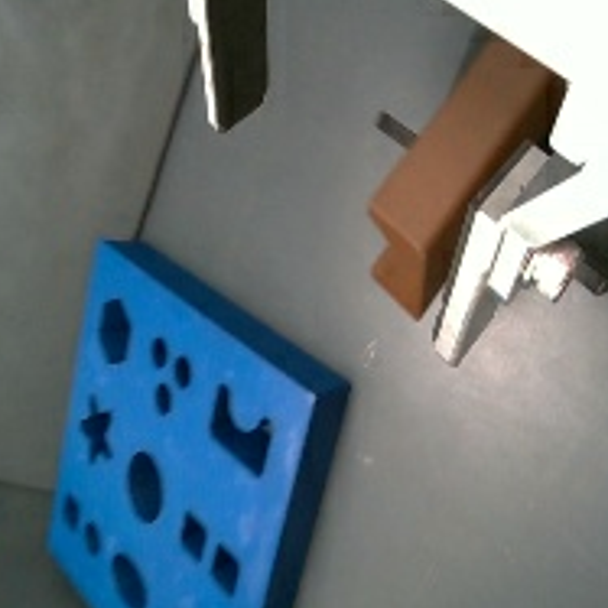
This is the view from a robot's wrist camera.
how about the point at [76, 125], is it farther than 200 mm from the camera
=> Yes
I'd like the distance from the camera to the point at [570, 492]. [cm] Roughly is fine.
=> 28 cm
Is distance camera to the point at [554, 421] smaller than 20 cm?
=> No
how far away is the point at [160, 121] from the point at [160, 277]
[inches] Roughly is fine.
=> 4 in
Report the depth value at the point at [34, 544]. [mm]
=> 501 mm
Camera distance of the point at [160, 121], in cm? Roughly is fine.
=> 43 cm
